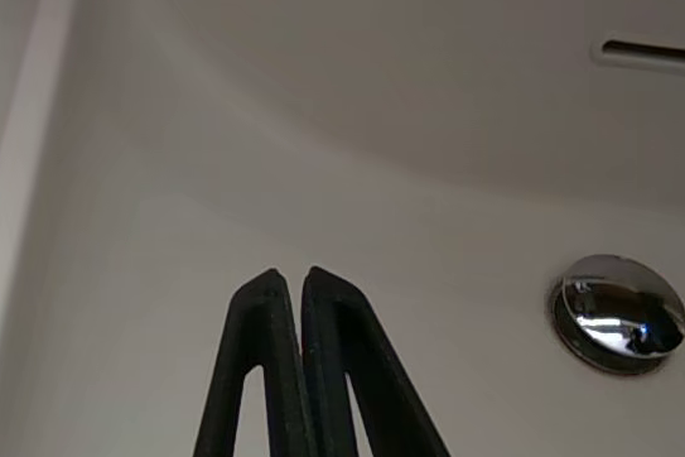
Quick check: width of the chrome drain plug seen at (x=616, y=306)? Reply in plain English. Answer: The chrome drain plug seen at (x=616, y=306) is roughly 6.8cm across.
